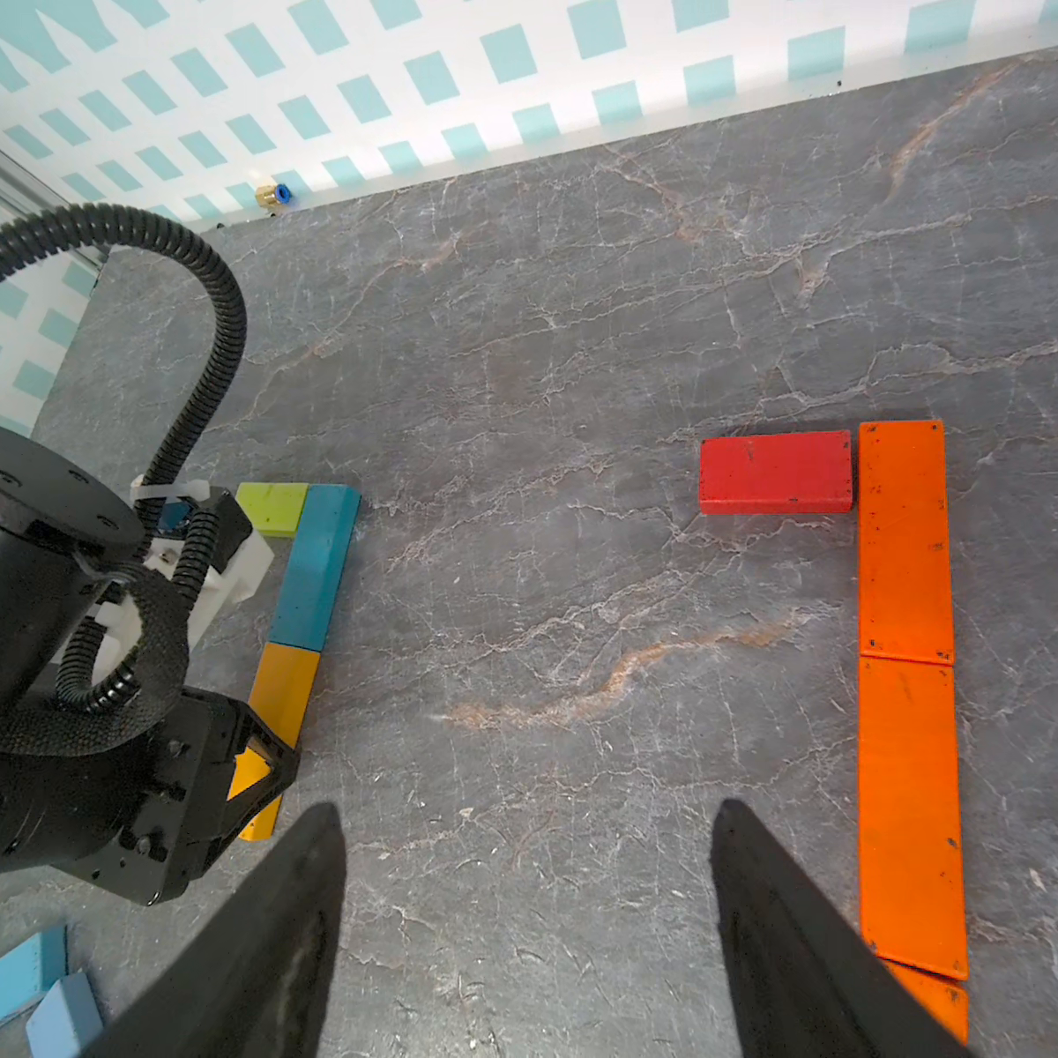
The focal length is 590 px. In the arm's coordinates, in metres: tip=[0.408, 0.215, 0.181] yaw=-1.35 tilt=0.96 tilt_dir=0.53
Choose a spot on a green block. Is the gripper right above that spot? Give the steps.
Green block: pixel (270, 501)
Going straight down, the gripper lands at: (696, 826)
Error right in the picture ~ -0.239 m
Error up in the picture ~ 0.166 m
Picture right, in the arm's axes = (cos(yaw), sin(yaw)) = (cos(-1.35), sin(-1.35)) = (0.219, -0.976)
Picture up, in the arm's axes = (-sin(yaw), cos(yaw)) = (0.976, 0.219)
Move = error right * picture right + error up * picture up = -0.239 * (0.219, -0.976) + 0.166 * (0.976, 0.219) = (0.110, 0.270) m
New position = tip + move = (0.408, 0.215) + (0.110, 0.270) = (0.518, 0.485) m
Distance to move = sqrt(0.110**2 + 0.270**2) = 0.292 m
Lined up (within 0.02 m)? 0.292 >= 0.02, so no
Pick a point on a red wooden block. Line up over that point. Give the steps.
Red wooden block: pixel (786, 472)
Going straight down, the gripper lands at: (696, 826)
Error right in the picture ~ 0.054 m
Error up in the picture ~ 0.127 m
Picture right, in the arm's axes = (cos(yaw), sin(yaw)) = (cos(-1.35), sin(-1.35)) = (0.219, -0.976)
Picture up, in the arm's axes = (-sin(yaw), cos(yaw)) = (0.976, 0.219)
Move = error right * picture right + error up * picture up = 0.054 * (0.219, -0.976) + 0.127 * (0.976, 0.219) = (0.136, -0.025) m
New position = tip + move = (0.408, 0.215) + (0.136, -0.025) = (0.544, 0.190) m
Distance to move = sqrt(0.136**2 + (-0.025)**2) = 0.138 m
Already lined up (within 0.02 m)? 0.138 >= 0.02, so no
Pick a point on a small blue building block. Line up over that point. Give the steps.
Small blue building block: pixel (63, 1026)
Going straight down, the gripper lands at: (696, 826)
Error right in the picture ~ -0.329 m
Error up in the picture ~ -0.093 m
Picture right, in the arm's axes = (cos(yaw), sin(yaw)) = (cos(-1.35), sin(-1.35)) = (0.219, -0.976)
Picture up, in the arm's axes = (-sin(yaw), cos(yaw)) = (0.976, 0.219)
Move = error right * picture right + error up * picture up = -0.329 * (0.219, -0.976) + (-0.093) * (0.976, 0.219) = (-0.163, 0.301) m
New position = tip + move = (0.408, 0.215) + (-0.163, 0.301) = (0.245, 0.516) m
Distance to move = sqrt((-0.163)**2 + 0.301**2) = 0.342 m
Already lined up (within 0.02 m)? 0.342 >= 0.02, so no
